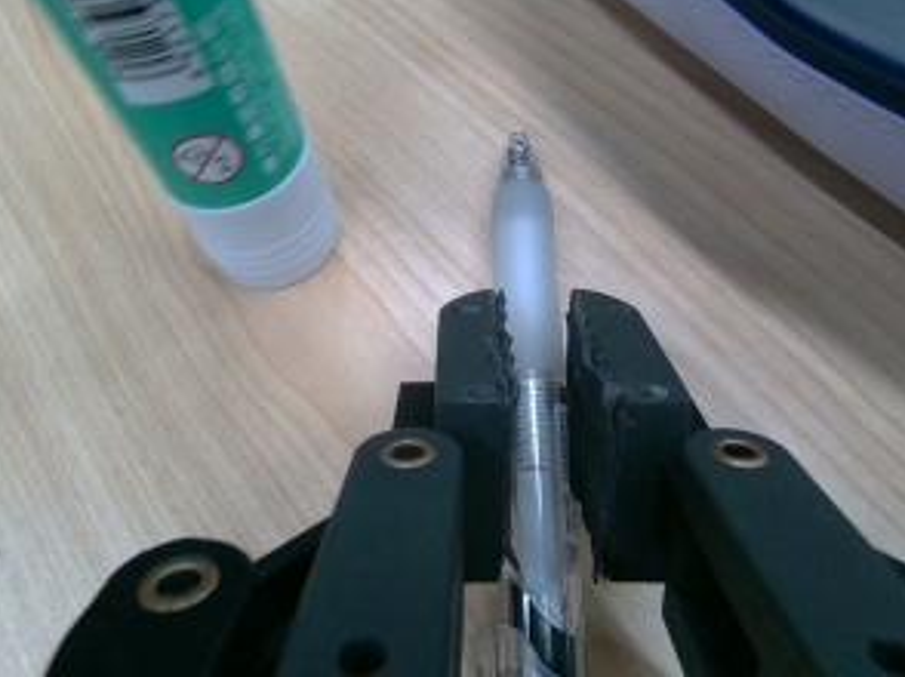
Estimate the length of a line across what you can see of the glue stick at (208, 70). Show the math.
Physical size: about 2.3 cm
Endpoints: (125, 127), (265, 32)
Apparent size = sqrt((265 - 125)^2 + (127 - 32)^2) = 169 px
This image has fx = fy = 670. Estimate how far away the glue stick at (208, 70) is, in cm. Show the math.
Distance from the camera = focal length * physical size / apparent size = 670 * 2.3 / 169 = 9.1 cm
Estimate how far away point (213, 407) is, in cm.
11.7
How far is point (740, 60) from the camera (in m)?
0.117
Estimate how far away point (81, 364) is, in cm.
12.3
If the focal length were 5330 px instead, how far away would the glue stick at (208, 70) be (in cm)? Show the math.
Distance from the camera = focal length * physical size / apparent size = 5330 * 2.3 / 169 = 72.5 cm
